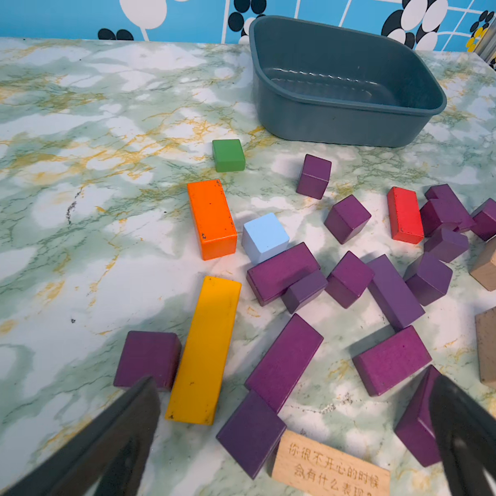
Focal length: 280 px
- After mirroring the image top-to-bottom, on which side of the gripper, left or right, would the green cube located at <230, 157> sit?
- Left
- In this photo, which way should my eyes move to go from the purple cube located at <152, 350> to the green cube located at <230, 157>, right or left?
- Right
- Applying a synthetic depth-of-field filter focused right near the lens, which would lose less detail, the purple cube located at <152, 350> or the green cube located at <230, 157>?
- The purple cube
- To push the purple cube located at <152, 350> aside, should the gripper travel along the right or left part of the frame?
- Left
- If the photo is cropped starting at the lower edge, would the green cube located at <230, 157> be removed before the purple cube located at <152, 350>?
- No
